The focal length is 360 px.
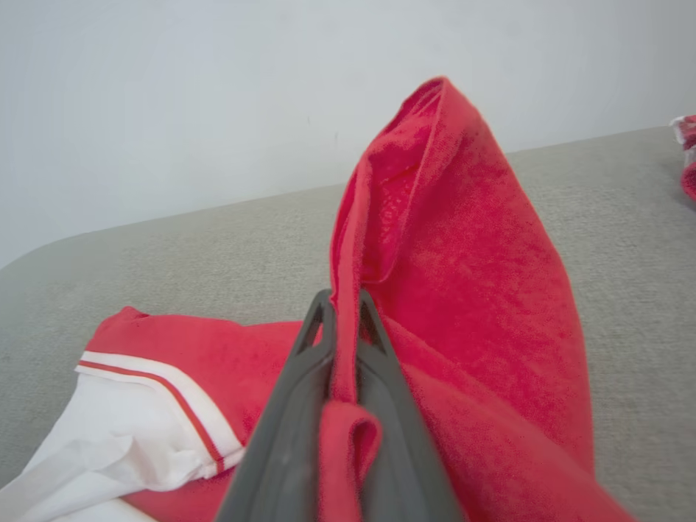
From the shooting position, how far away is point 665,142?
1.011ft

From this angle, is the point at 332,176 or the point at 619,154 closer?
the point at 619,154

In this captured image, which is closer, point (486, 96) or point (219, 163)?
point (486, 96)

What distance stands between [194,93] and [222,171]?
131mm

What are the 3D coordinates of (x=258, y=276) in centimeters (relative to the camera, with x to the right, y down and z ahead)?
(-7.2, 1.3, 29.2)

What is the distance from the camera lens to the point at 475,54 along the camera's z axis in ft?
1.510

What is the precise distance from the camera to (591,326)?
181 millimetres

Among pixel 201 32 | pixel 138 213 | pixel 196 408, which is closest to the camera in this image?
pixel 196 408

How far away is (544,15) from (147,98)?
1.901 ft

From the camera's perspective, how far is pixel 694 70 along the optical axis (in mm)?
424

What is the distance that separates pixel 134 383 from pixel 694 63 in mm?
671

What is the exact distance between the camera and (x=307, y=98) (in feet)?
1.753

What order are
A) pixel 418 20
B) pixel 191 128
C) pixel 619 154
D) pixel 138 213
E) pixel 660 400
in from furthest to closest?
pixel 138 213, pixel 191 128, pixel 418 20, pixel 619 154, pixel 660 400

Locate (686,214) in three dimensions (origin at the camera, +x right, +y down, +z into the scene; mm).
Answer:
(219, -30, 224)

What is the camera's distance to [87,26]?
52.1 centimetres

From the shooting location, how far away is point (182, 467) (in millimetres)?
167

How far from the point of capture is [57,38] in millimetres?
541

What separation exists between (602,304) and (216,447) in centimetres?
20.9

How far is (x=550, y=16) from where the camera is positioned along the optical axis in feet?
1.380

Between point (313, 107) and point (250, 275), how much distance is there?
13.60 inches

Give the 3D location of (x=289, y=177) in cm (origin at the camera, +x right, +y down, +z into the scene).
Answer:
(-10.0, -14.3, 62.4)

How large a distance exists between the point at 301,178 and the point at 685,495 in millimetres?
582
